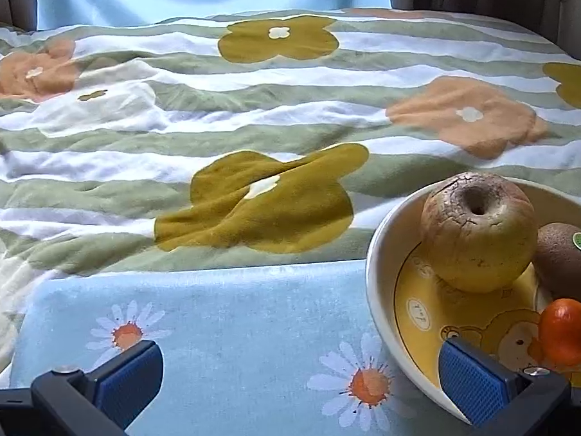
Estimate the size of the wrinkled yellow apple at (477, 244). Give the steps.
Actual size ≈ 7.1 cm
Endpoints: (474, 293), (483, 173)
Size in pixels = √((483 - 474)² + (293 - 173)²) = 120 px
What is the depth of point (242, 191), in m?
0.651
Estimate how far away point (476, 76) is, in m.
0.923
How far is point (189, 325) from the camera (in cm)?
28.3
